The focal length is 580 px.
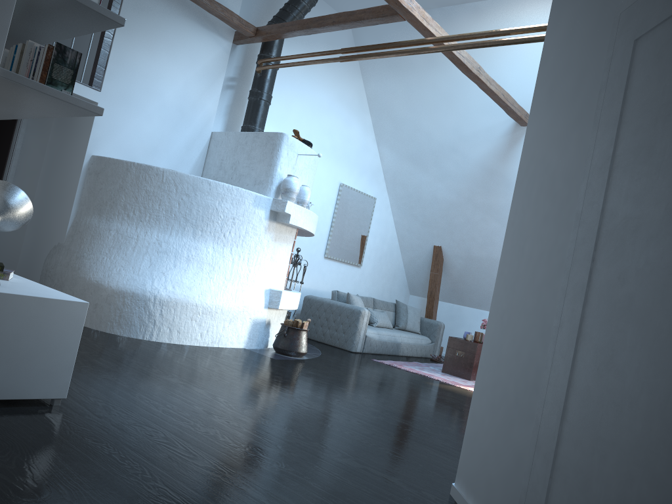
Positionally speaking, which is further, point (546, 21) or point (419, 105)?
point (419, 105)

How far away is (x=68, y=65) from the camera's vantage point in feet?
8.81

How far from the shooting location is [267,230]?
6156 mm

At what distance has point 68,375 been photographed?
2.78 meters

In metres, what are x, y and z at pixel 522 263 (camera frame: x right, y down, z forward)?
(0.81, 0.05, 2.52)

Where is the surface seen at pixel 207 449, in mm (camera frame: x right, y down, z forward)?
(-578, 886, 2607)

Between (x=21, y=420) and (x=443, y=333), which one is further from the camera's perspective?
(x=443, y=333)

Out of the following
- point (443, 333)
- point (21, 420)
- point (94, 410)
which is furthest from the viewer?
point (443, 333)

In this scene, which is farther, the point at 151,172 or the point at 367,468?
the point at 151,172

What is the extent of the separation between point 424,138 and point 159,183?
15.5ft

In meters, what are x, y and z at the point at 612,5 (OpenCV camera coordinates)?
(1.05, -0.94, 2.22)

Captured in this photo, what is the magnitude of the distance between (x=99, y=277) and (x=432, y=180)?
224 inches

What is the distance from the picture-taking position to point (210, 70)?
680 cm

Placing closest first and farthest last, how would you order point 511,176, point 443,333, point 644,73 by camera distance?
point 644,73
point 511,176
point 443,333

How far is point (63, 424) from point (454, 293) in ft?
27.9

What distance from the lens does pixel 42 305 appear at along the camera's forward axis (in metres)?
2.65

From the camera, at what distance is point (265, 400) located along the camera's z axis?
383 cm

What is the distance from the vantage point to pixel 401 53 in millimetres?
5625

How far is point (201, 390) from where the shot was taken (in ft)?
12.2

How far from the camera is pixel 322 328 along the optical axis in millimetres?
8155

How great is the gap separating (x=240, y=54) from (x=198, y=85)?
928 millimetres

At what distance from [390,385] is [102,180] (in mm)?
3467

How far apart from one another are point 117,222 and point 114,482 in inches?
156
